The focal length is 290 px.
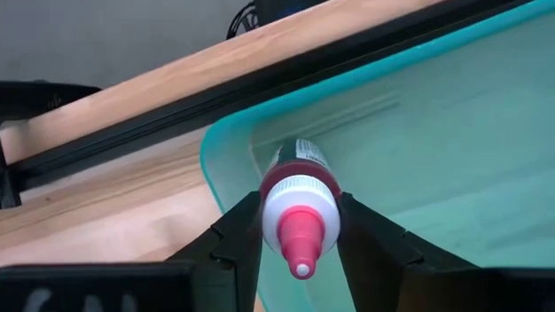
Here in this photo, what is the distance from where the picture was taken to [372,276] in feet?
0.25

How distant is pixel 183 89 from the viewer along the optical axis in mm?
186

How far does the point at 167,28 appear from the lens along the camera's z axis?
0.97 metres

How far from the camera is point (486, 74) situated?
16.7 cm

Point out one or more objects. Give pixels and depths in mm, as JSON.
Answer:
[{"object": "small food coloring bottle", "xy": [298, 174], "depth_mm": 105}, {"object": "black frame rail", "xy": [170, 112], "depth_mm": 177}]

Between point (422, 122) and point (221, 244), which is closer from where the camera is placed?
point (221, 244)

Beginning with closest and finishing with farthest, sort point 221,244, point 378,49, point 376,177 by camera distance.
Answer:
point 221,244 < point 378,49 < point 376,177

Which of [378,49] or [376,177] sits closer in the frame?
[378,49]

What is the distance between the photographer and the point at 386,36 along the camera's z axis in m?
0.16

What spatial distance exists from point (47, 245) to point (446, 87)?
302 millimetres

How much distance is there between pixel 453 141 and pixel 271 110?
0.376 feet

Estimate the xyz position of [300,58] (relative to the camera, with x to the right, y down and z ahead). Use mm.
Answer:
(14, -59, 172)

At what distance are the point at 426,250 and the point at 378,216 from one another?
2.1 cm

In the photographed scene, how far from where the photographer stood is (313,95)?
0.17 metres

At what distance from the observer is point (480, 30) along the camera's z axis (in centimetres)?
15.9

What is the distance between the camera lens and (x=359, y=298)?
84 mm

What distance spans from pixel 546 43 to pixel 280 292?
22.8cm

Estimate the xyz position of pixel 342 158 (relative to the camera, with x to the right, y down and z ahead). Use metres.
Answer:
(0.042, 0.001, 0.184)
